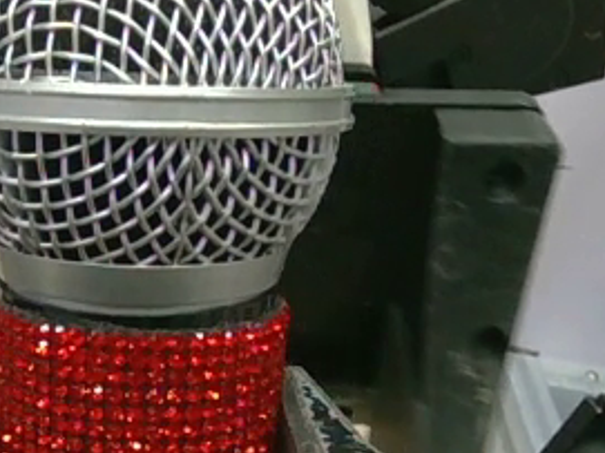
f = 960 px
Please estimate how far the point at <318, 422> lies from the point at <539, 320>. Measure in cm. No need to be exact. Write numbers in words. sixty-eight centimetres
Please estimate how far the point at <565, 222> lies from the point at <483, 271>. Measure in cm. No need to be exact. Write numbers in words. fifty-seven centimetres
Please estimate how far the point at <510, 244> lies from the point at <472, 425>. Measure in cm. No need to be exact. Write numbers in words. three centimetres
